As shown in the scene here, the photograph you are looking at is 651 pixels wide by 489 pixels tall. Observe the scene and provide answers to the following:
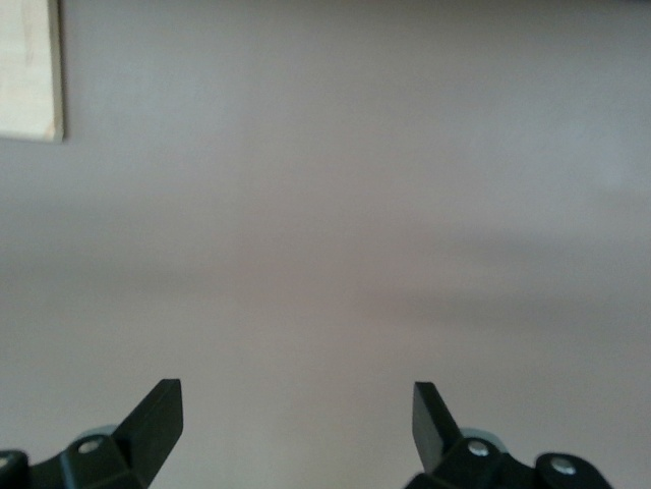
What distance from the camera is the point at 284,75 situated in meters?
0.49

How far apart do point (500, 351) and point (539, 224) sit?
7.45 inches

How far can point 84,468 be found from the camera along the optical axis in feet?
0.32

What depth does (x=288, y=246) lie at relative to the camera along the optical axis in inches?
21.26

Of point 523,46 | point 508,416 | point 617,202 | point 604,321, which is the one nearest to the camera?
point 523,46

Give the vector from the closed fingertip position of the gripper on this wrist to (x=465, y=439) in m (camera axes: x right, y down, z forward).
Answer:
(0.050, -0.005, -0.053)

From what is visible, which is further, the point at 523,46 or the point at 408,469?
the point at 408,469

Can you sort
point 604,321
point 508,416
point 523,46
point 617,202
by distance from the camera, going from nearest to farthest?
point 523,46 < point 617,202 < point 604,321 < point 508,416

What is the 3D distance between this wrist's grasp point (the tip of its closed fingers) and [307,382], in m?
0.45

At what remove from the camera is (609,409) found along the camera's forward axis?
58.0 cm

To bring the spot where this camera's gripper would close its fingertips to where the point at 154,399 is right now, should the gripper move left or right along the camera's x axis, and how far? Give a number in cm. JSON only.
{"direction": "left", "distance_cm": 4.8}

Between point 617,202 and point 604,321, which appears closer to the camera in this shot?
point 617,202

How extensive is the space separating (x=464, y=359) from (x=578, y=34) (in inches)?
17.45

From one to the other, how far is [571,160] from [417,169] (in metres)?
0.20

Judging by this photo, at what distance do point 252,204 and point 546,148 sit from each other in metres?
0.39

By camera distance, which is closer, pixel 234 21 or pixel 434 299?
pixel 234 21

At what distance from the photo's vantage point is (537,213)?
52.0 cm

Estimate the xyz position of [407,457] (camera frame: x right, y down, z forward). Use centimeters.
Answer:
(12.4, 32.9, 60.8)

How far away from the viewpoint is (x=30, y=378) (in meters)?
0.60

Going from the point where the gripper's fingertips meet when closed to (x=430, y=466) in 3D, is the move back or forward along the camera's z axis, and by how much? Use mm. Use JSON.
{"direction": "back", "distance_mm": 39}

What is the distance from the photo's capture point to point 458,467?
0.10 m

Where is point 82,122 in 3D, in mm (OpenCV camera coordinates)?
(-322, -162, 512)

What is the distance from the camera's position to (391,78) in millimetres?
489

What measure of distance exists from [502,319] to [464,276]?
0.284 ft

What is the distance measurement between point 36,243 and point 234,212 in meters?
0.29

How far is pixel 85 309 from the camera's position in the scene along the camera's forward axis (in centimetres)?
57.0

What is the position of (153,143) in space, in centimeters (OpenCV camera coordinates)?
(-23.0, -13.5, 51.5)
